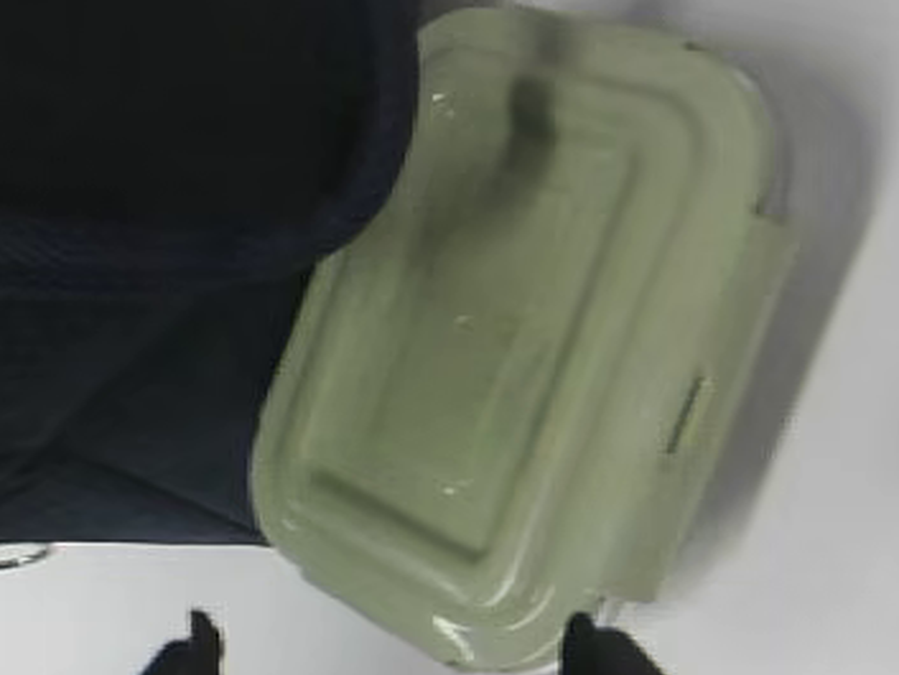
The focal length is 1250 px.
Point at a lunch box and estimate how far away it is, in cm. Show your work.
Position in the image: (520, 322)
Opposite edges: (409, 642), (648, 29)
Size in pixels = sqrt((648 - 409)**2 + (642 - 29)**2) = 658 px
Actual size ~ 14.5 cm
Distance from the camera = focal length * actual size / size in pixels = 1250 * 14.5 / 658 = 27.5 cm
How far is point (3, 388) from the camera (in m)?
0.257
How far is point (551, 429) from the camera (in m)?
0.268
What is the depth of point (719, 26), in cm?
32.1
